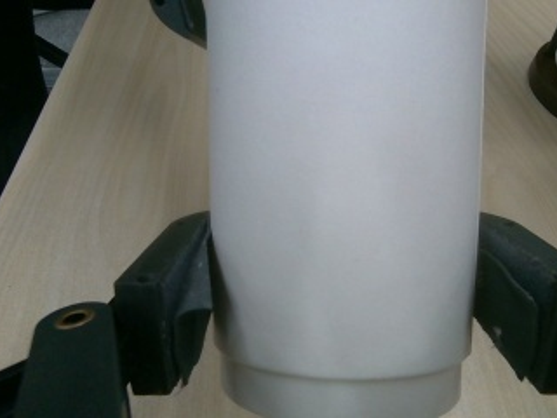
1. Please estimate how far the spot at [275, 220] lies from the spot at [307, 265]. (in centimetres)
0.9 cm
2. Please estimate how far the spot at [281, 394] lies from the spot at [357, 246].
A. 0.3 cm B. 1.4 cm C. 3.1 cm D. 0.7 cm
C.
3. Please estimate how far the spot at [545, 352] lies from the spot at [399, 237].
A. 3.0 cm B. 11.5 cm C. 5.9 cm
A.
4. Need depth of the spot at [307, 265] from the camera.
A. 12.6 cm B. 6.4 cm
B.
